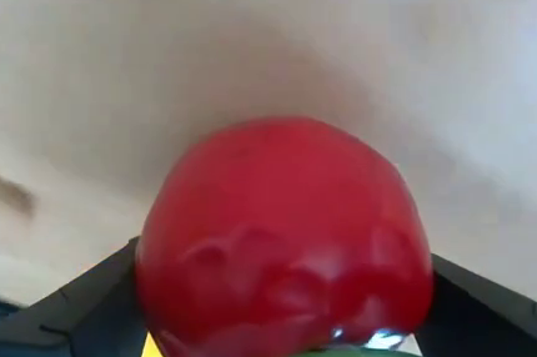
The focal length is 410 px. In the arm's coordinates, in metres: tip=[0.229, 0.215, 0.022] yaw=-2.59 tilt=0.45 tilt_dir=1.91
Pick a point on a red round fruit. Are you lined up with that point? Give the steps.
Red round fruit: at (286, 262)
Going straight down, the gripper lands at: (293, 193)
Offset right in the picture ~ -0.002 m
Offset up in the picture ~ 0.032 m (measured parallel to the ground, though from here the point appears below the landing spot)
Picture right, in the arm's axes = (cos(yaw), sin(yaw)) = (cos(-2.59), sin(-2.59)) = (-0.852, -0.524)
Picture up, in the arm's axes = (-sin(yaw), cos(yaw)) = (0.524, -0.852)
Move = offset right * picture right + offset up * picture up = -0.002 * (-0.852, -0.524) + 0.032 * (0.524, -0.852) = (0.018, -0.026) m
New position = tip + move = (0.229, 0.215) + (0.018, -0.026) = (0.247, 0.189) m
Length of the move = sqrt(0.018**2 + (-0.026)**2) = 0.032 m
Lined up (within 0.02 m)? 0.032 >= 0.02, so no
